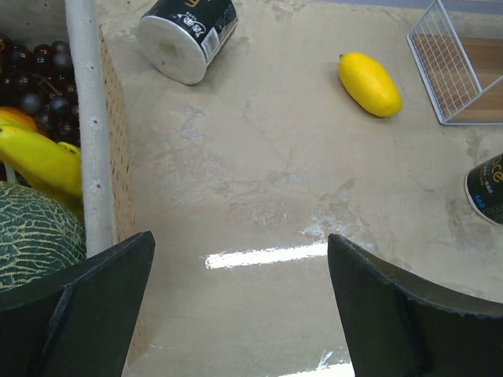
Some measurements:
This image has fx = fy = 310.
Using the usual image convention with the origin at the top-left corner, which has a greater row index: the green fruit located at (x=42, y=236) or the yellow fruit located at (x=365, y=78)?
Answer:
The green fruit
Viewed upside down, would the yellow fruit located at (x=365, y=78) look higher in the photo than the green fruit located at (x=42, y=236)?
Answer:
No
Would the fruit box located at (x=34, y=23) sit on the right once the photo is rotated through 180 degrees?
Answer:
Yes
If I push the green fruit located at (x=42, y=236) from its left side, will it move away from the centre or toward the centre of the photo?
Answer:
Toward the centre
If this photo were printed on thin paper and viewed from the front, which side would the fruit box located at (x=34, y=23) be on, left or right?
Answer:
Left
Nudging the yellow fruit located at (x=365, y=78) sideways with fingers on its right side in the camera's view: toward the gripper or away from the gripper?
Answer:
Toward the gripper
